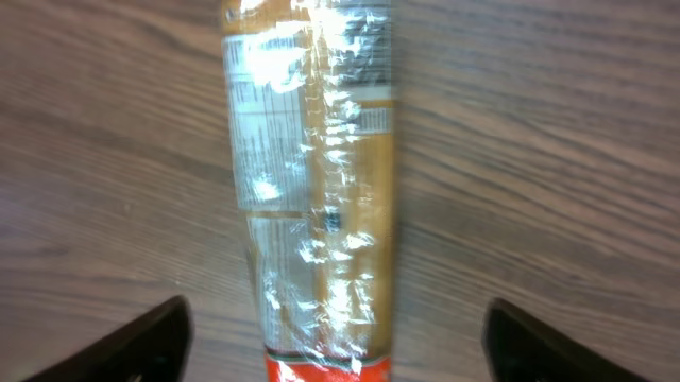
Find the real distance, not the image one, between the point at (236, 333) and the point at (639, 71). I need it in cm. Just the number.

27.5

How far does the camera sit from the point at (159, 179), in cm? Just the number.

21.4

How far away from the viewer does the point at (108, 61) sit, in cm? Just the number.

19.7

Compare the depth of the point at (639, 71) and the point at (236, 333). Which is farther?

point at (236, 333)

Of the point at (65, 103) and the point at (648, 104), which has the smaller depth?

point at (648, 104)

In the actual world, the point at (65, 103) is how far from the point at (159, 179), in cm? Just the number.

7.3

